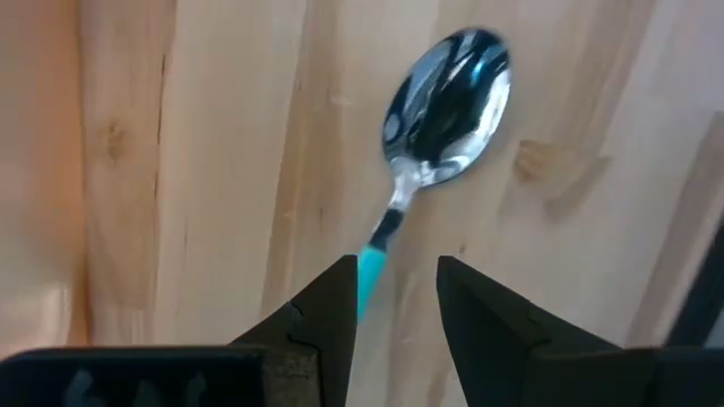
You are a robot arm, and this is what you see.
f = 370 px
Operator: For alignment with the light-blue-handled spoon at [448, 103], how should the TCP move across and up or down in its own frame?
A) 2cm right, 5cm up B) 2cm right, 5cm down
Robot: A
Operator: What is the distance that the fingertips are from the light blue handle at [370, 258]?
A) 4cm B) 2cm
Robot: A
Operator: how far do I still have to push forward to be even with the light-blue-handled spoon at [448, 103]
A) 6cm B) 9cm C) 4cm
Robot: C
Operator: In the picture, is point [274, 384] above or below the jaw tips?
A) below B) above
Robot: A
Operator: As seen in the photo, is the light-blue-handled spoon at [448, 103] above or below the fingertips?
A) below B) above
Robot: B
